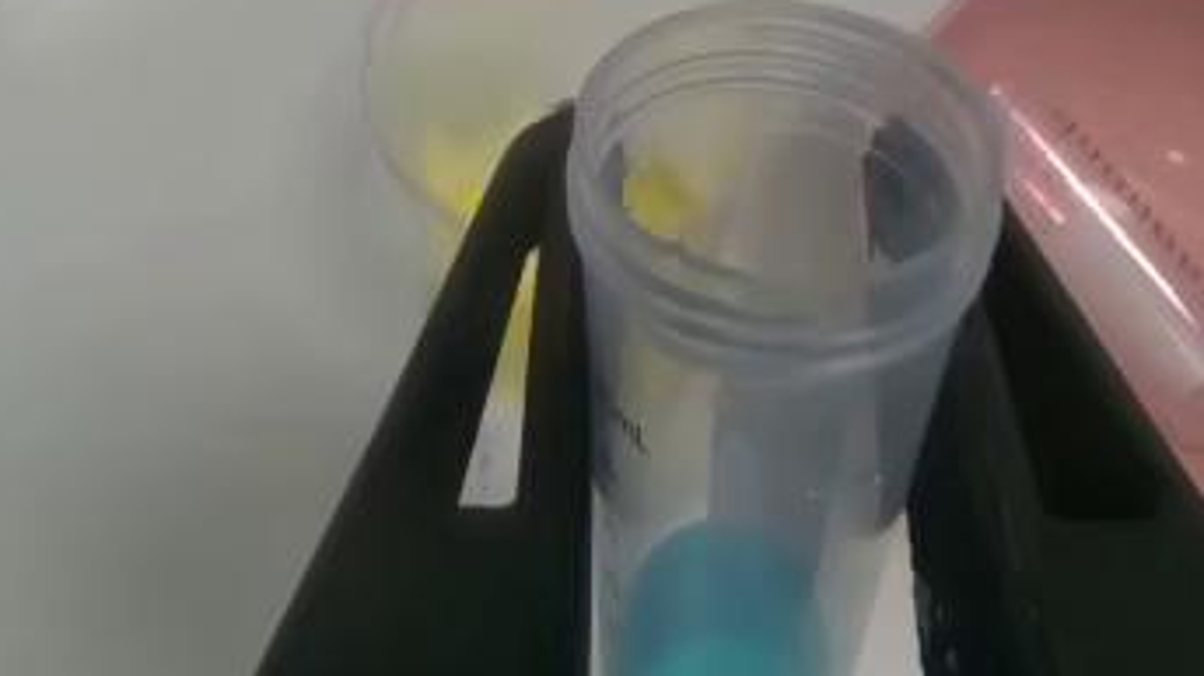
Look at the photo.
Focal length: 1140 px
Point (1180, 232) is 2.8 cm above the table.
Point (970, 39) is 6.4 cm above the table.
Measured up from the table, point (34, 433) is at 0.0 cm.
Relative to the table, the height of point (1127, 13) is 5.8 cm.
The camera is 29.6 cm above the table.
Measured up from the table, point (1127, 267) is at 3.5 cm.
